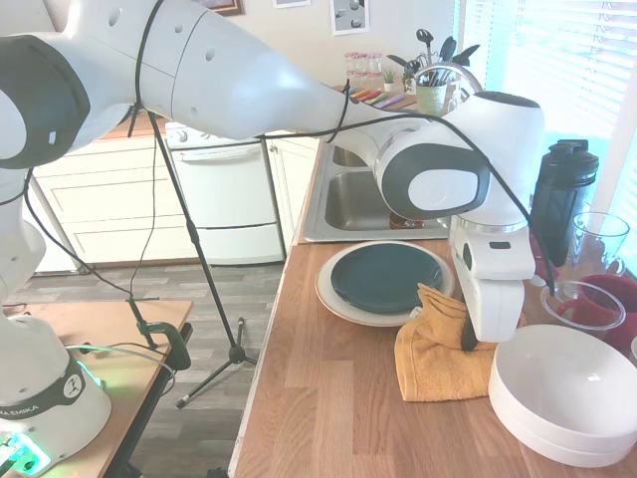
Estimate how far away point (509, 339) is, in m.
0.421
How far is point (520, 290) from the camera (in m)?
0.404
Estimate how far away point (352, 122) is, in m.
0.479
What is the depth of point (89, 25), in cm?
32.0
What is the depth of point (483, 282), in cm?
41.4
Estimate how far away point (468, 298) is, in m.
0.485
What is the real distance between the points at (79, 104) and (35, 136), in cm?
4.4
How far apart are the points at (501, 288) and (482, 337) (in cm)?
6.0
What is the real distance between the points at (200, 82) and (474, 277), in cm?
33.0
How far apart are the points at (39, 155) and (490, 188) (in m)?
0.426
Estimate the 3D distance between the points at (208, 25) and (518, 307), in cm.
40.6
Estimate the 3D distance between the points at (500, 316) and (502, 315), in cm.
0.2
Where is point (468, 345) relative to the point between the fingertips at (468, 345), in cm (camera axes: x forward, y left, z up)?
-1.2, 0.5, 0.3
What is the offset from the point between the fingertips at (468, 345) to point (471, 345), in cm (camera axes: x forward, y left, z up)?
-1.3, 0.1, 0.3
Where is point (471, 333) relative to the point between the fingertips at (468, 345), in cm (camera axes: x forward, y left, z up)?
-2.9, 0.7, 2.4
